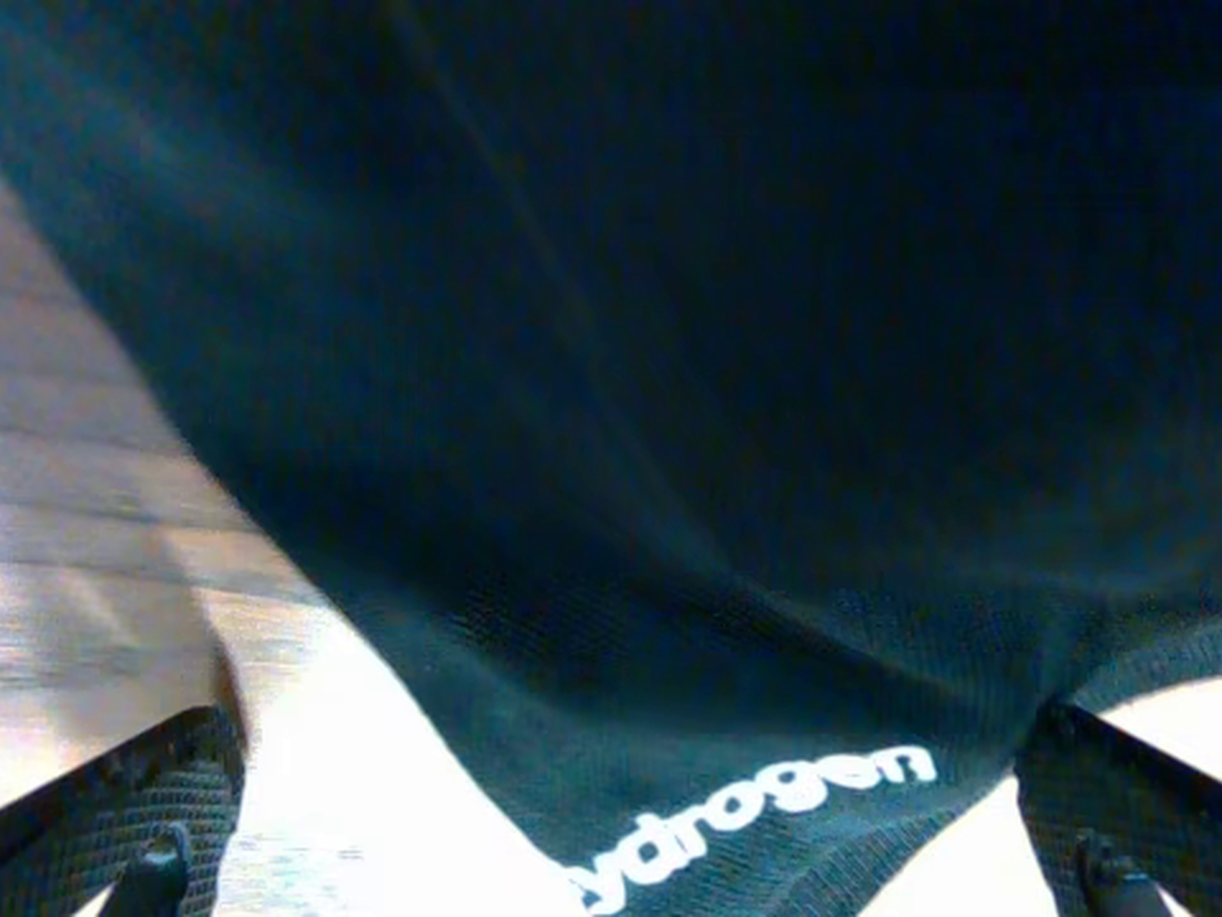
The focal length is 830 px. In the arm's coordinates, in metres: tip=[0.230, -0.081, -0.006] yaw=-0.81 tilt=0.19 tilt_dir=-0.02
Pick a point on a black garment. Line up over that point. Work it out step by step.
Black garment: pixel (800, 365)
Where the gripper would land: (619, 713)
Error right in the image ≈ 0.020 m
Error up in the image ≈ 0.043 m
Image right, in the arm's axes = (cos(yaw), sin(yaw)) = (cos(-0.81), sin(-0.81)) = (0.689, -0.724)
Image up, in the arm's axes = (-sin(yaw), cos(yaw)) = (0.724, 0.689)
Move = error right · image right + error up · image up = 0.020 · (0.689, -0.724) + 0.043 · (0.724, 0.689) = (0.045, 0.015) m
Goal = tip + move = (0.230, -0.081) + (0.045, 0.015) = (0.275, -0.066) m
Distance to move = √(0.045² + 0.015²) = 0.047 m
Lined up already (within 0.02 m)? 0.047 ≥ 0.02, so no
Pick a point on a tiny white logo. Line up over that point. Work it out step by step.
Tiny white logo: pixel (665, 841)
Where the gripper would land: (619, 713)
Error right in the image ≈ 0.006 m
Error up in the image ≈ -0.018 m
Image right, in the arm's axes = (cos(yaw), sin(yaw)) = (cos(-0.81), sin(-0.81)) = (0.689, -0.724)
Image up, in the arm's axes = (-sin(yaw), cos(yaw)) = (0.724, 0.689)
Move = error right · image right + error up · image up = 0.006 · (0.689, -0.724) + (-0.018) · (0.724, 0.689) = (-0.009, -0.017) m
Goal = tip + move = (0.230, -0.081) + (-0.009, -0.017) = (0.221, -0.098) m
Distance to move = √((-0.009)² + (-0.017)²) = 0.019 m
Lined up already (within 0.02 m)? 0.019 < 0.02, so yes
